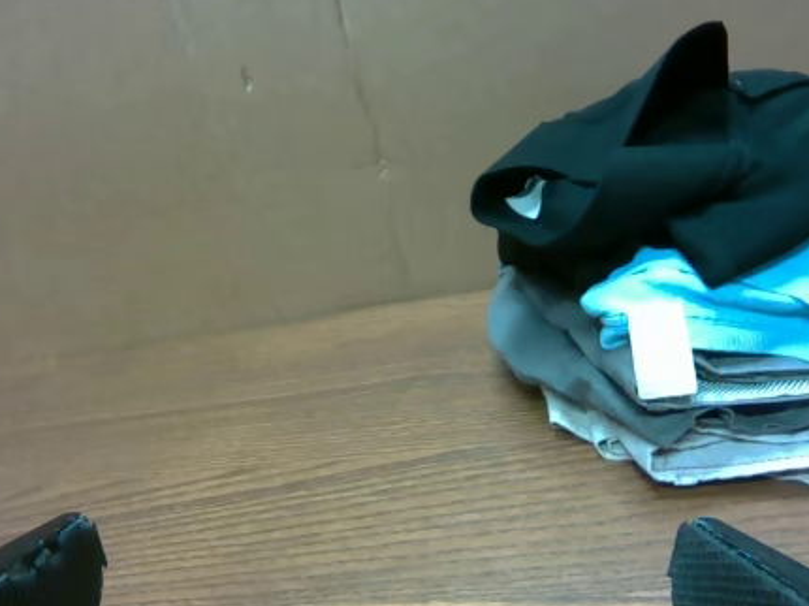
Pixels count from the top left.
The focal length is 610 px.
Operator: The gripper should point straight at the black garment at (719,164). How far must it move in each in-plane direction in cm? Count right and up as positive.
Robot: [17.1, 1.6]
Operator: Teleop check — nudging the hand 20 centimetres forward, would it still be short of the black garment at (719,164)? Reply YES or NO.
Robot: YES
